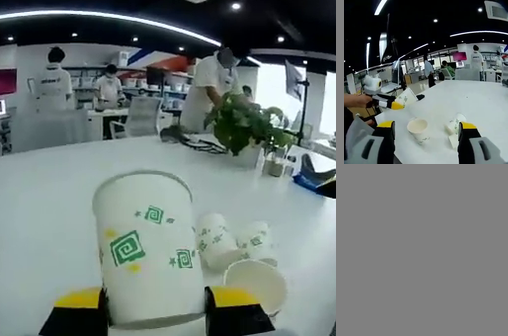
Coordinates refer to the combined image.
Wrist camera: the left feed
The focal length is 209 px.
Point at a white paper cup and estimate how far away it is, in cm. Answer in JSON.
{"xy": [146, 248], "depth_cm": 9.4}
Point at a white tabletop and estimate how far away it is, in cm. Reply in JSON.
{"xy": [32, 211], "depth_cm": 43.7}
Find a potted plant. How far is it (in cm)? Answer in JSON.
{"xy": [246, 125], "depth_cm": 71.1}
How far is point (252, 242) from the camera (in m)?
0.303
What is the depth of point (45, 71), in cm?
184.6
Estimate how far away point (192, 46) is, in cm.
514.7
